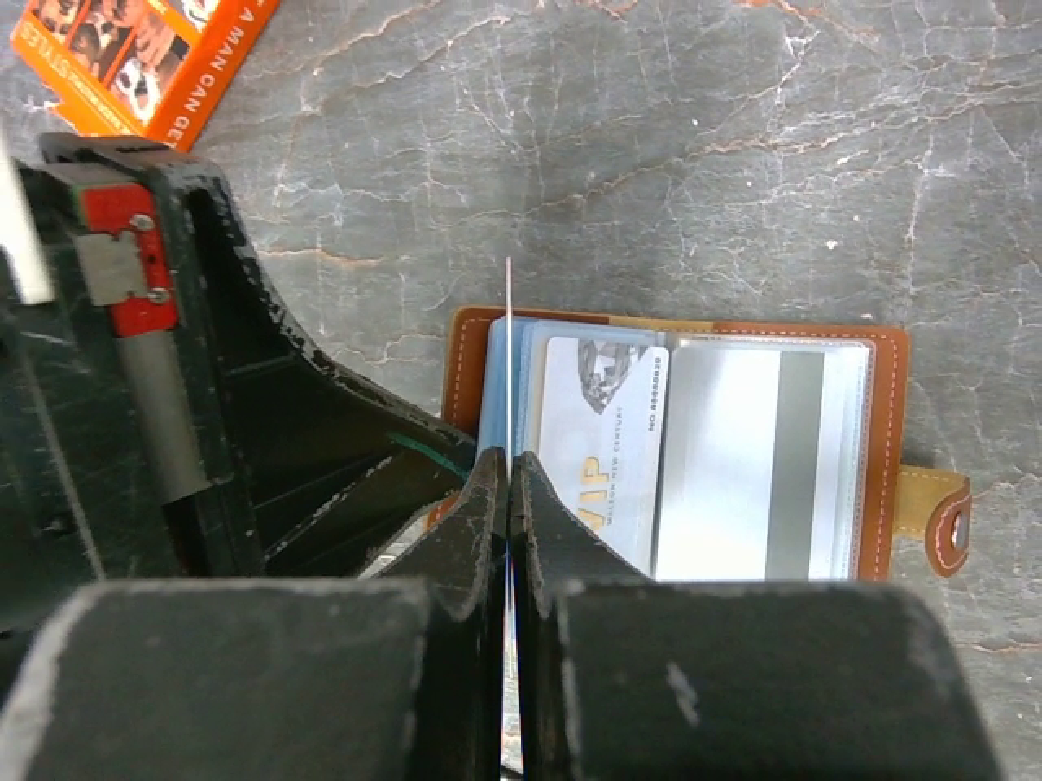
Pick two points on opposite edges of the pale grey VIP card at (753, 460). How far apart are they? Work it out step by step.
Real size ≈ 6.0 cm
Endpoints: (663, 454), (864, 468)
Size in the image = √((864 - 663)² + (468 - 454)²) = 201 px
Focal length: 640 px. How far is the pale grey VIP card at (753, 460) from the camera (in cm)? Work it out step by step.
Distance from the camera = focal length × real size / size in the image = 640 × 6.0 / 201 = 19.1 cm
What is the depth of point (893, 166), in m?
0.202
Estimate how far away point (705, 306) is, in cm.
22.2
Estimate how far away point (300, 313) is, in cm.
27.7
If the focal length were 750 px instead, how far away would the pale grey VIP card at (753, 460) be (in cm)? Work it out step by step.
Distance from the camera = focal length × real size / size in the image = 750 × 6.0 / 201 = 22.4 cm
